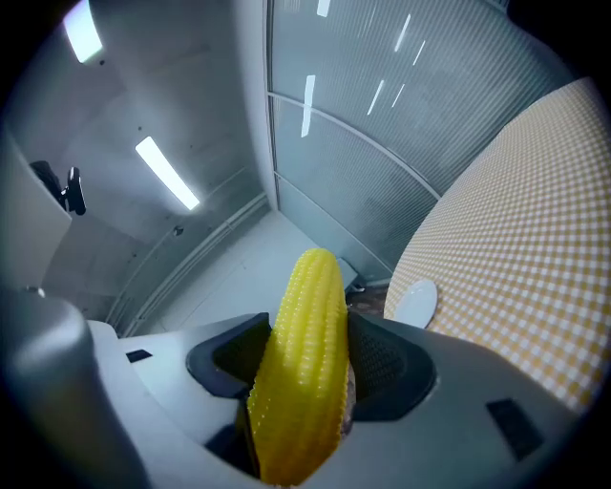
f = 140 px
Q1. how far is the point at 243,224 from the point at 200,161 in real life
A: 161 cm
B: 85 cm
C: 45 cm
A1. A

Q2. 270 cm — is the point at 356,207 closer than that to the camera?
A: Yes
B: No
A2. A

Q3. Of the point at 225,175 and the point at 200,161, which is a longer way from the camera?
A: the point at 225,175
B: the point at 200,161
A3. A

